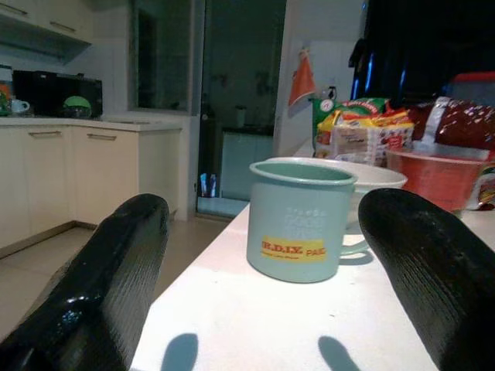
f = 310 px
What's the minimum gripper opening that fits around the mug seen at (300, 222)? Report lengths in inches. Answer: ~3.0 inches
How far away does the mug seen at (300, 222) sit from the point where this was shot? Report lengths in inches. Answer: ~8.9 inches
